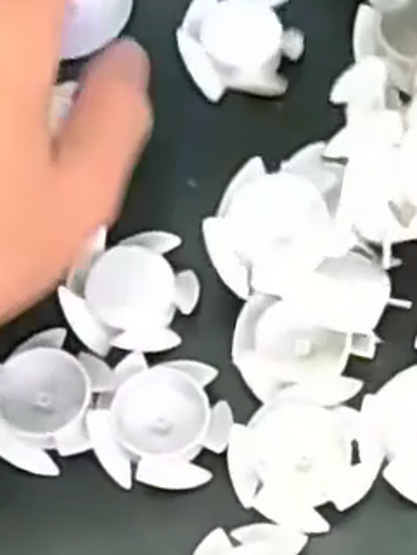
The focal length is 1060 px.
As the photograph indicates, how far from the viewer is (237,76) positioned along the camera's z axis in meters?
0.357

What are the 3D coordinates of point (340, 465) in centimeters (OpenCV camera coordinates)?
(3.9, 5.5, 30.5)

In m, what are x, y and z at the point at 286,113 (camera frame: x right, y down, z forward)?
(0.026, -0.055, 0.367)

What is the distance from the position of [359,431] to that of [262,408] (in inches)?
1.16

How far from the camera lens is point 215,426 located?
30.5 cm

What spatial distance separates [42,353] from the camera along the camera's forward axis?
1.047 ft

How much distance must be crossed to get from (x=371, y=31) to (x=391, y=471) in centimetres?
15.1

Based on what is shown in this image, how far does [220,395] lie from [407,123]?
0.312 feet

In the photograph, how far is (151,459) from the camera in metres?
0.301

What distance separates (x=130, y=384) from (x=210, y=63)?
0.117 meters

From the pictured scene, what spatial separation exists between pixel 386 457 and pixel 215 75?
0.467ft

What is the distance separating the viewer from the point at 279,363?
1.038 ft

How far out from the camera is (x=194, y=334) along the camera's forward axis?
0.333 metres

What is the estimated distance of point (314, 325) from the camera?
0.318 meters

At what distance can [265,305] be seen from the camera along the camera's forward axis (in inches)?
12.57

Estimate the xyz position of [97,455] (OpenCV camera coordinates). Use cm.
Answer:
(-3.2, 5.1, 30.3)

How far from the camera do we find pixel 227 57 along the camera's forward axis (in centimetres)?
35.7
